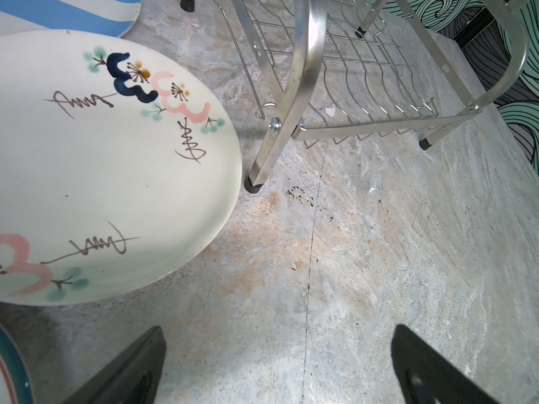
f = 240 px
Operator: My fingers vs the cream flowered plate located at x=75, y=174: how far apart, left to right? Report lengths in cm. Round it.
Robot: Left by 14 cm
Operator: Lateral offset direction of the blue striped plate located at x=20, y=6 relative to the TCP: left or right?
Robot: Left
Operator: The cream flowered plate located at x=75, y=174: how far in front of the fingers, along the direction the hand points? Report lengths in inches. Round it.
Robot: 4 in
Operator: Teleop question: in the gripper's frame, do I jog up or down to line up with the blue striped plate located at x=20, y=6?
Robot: Up
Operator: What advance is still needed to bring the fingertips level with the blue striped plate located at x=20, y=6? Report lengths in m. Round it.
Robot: 0.18 m
